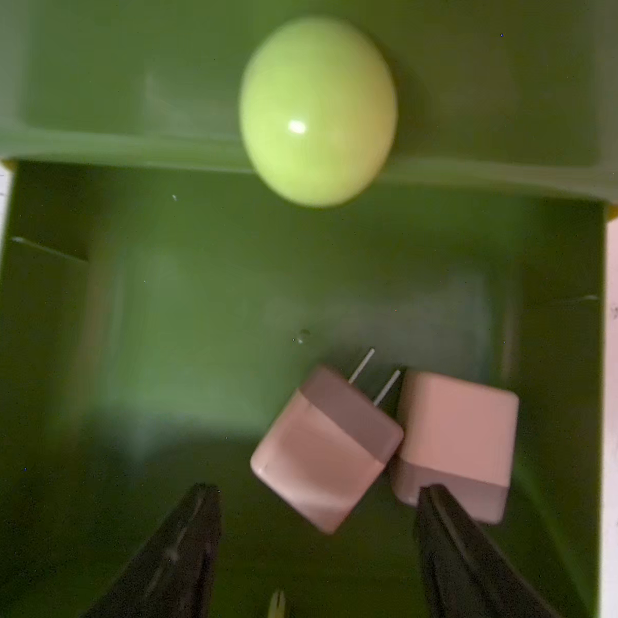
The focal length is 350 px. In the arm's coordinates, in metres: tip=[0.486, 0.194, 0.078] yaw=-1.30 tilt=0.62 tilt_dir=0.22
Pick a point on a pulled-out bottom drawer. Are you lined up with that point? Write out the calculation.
Pulled-out bottom drawer: pixel (167, 320)
Going straight down, the gripper lands at: (327, 473)
Offset right in the picture ≈ -0.071 m
Offset up in the picture ≈ 0.054 m
Picture right, in the arm's axes = (cos(yaw), sin(yaw)) = (cos(-1.30), sin(-1.30)) = (0.267, -0.964)
Picture up, in the arm's axes = (-sin(yaw), cos(yaw)) = (0.964, 0.267)
Move = offset right × picture right + offset up × picture up = -0.071 × (0.267, -0.964) + 0.054 × (0.964, 0.267) = (0.033, 0.083) m
Target = tip + move = (0.486, 0.194) + (0.033, 0.083) = (0.519, 0.277) m
Length of the move = √(0.033² + 0.083²) = 0.089 m
Lined up (within 0.02 m)? 0.089 ≥ 0.02, so no
